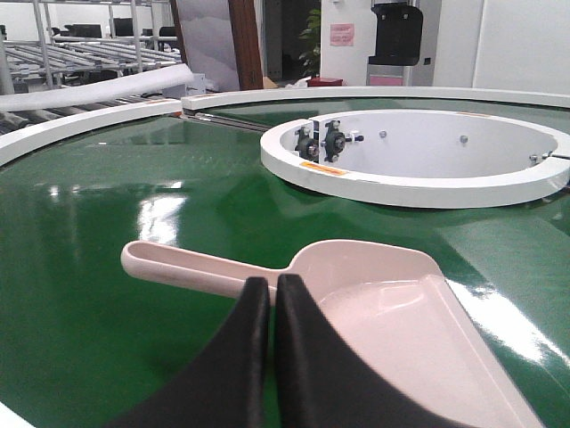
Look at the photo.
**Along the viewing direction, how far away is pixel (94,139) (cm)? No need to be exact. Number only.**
105

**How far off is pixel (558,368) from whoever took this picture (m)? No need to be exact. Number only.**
0.33

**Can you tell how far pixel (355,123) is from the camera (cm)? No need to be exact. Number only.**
113

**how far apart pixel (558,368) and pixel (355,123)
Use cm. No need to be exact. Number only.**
86

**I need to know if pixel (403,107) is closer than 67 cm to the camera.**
no

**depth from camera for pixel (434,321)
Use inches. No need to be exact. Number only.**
15

